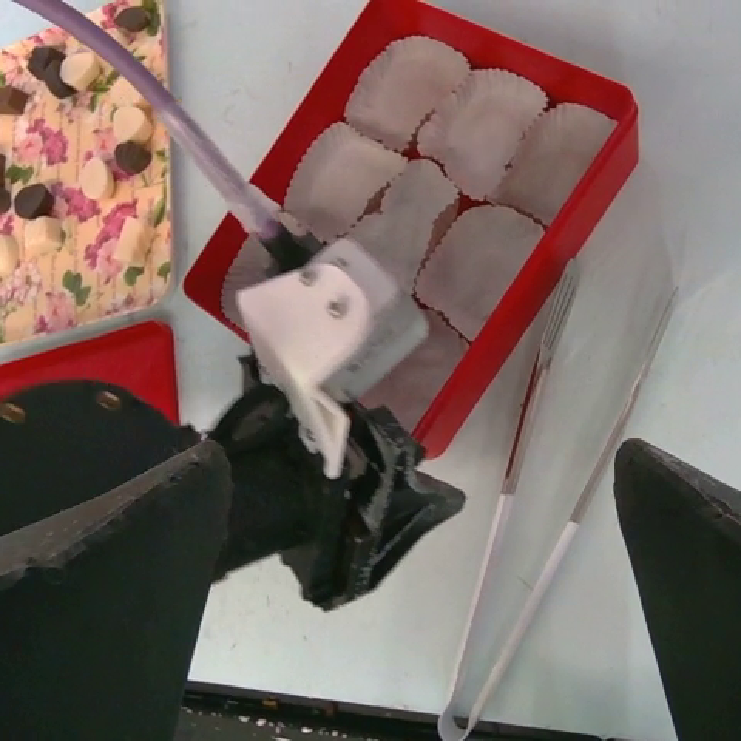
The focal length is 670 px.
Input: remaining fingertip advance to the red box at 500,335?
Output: roughly 18.8 centimeters
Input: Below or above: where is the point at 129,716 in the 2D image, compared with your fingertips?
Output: below
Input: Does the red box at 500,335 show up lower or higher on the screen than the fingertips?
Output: higher
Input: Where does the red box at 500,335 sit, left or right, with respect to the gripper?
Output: right
